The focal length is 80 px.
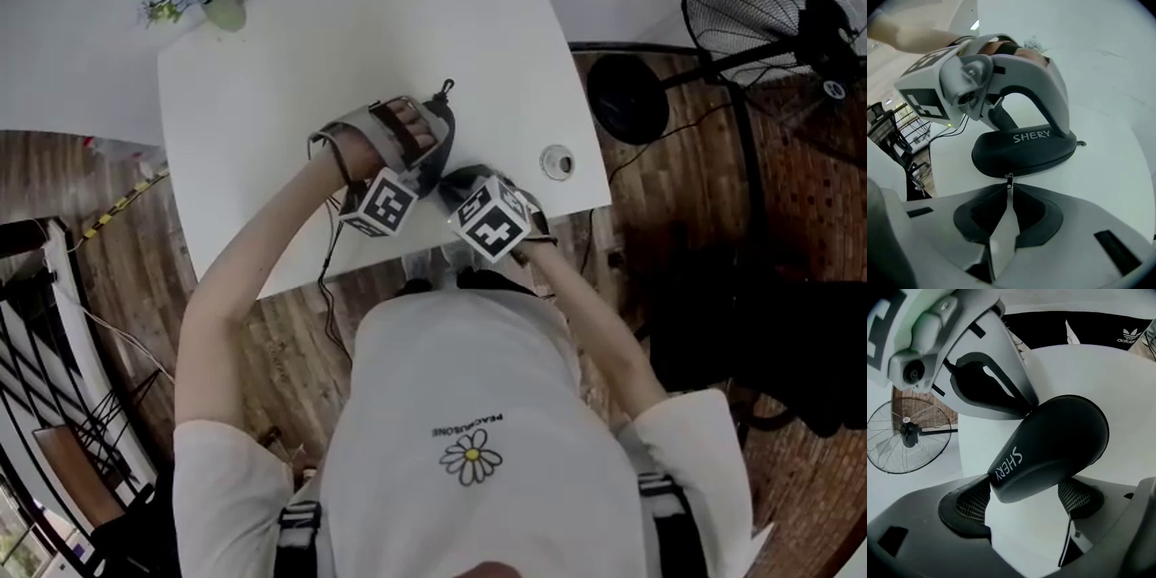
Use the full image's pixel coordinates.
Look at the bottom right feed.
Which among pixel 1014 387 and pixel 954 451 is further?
pixel 954 451

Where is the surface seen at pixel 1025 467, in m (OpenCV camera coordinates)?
(0.012, 0.030, 0.072)

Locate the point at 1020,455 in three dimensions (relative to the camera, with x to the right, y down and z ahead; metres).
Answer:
(0.008, 0.021, 0.077)

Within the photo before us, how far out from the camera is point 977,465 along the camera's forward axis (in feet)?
0.797

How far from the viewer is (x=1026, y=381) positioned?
0.226 ft

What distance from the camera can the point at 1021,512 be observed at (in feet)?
0.526

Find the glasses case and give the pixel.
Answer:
[1057,438]

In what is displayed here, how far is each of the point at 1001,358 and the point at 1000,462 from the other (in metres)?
0.101

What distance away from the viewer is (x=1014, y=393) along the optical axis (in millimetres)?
78

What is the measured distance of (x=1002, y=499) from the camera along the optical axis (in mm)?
101

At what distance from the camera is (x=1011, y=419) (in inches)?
4.01

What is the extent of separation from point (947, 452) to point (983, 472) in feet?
2.809

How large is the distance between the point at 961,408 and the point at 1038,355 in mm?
127

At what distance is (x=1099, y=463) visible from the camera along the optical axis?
0.075 metres

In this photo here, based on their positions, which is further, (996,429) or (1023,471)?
(996,429)

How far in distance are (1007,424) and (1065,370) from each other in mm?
119

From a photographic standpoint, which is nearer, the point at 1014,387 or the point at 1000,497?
the point at 1014,387

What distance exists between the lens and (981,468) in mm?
233
